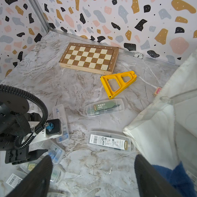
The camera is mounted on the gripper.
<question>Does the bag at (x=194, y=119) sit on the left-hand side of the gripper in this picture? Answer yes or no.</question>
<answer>no</answer>
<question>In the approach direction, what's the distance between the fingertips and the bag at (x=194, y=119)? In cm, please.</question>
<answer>17.0 centimetres.</answer>
